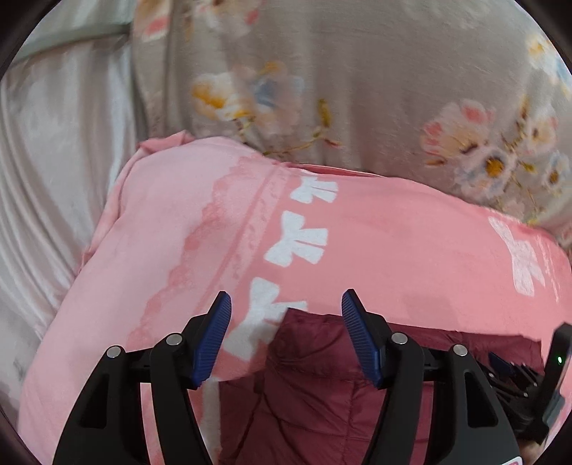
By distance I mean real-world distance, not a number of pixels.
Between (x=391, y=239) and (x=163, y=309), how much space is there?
0.402 m

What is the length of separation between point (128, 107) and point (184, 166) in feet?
0.725

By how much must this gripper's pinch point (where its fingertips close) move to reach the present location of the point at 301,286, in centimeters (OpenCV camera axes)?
(2.0, 3.2, 18.5)

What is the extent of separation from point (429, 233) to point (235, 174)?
41.4cm

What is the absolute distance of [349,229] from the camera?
1.309ft

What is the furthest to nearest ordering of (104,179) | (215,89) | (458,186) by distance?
(458,186) > (215,89) > (104,179)

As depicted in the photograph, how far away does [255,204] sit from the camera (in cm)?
39.9

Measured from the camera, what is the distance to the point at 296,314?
0.264m

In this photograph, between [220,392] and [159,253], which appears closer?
[220,392]

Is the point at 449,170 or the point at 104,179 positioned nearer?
the point at 104,179

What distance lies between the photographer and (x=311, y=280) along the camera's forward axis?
325 mm

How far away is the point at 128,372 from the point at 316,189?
454 mm

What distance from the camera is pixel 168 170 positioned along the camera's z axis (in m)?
0.390

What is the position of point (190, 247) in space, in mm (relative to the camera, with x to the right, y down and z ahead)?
(-158, 11, 334)

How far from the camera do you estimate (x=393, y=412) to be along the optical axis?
0.135 ft

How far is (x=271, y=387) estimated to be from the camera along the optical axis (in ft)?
0.652

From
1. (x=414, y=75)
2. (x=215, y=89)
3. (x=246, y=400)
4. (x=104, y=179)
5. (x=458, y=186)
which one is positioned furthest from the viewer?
(x=458, y=186)

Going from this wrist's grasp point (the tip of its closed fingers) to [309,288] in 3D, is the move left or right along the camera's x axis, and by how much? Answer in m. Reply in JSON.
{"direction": "right", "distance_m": 0.031}

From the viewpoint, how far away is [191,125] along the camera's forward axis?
0.486 m

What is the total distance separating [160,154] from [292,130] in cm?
31.3

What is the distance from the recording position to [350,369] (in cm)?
20.3

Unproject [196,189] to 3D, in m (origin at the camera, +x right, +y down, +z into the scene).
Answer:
(-0.168, -0.095, 0.376)

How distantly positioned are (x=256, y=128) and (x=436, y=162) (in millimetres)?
451

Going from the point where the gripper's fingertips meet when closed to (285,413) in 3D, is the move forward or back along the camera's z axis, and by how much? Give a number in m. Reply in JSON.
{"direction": "forward", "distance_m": 0.047}

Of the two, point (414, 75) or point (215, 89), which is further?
point (215, 89)

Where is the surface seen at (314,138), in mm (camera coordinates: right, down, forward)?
(63, -239, 475)

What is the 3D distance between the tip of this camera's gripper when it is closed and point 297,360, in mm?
130
